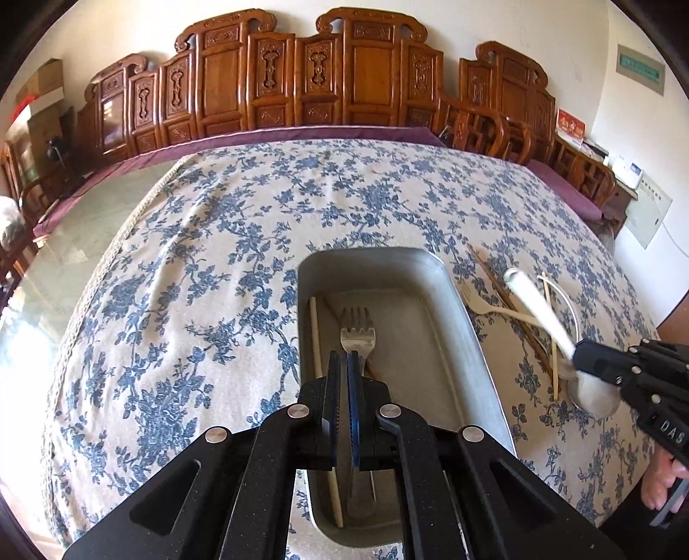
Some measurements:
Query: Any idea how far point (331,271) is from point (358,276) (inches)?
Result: approx 1.1 inches
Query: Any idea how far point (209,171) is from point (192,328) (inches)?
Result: approx 14.5 inches
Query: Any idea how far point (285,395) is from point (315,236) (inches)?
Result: approx 7.6 inches
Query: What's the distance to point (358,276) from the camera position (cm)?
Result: Approximately 24.3 centimeters.
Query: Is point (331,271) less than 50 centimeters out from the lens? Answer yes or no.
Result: yes
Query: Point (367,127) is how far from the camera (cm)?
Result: The camera is 101.6 centimeters from point (367,127).
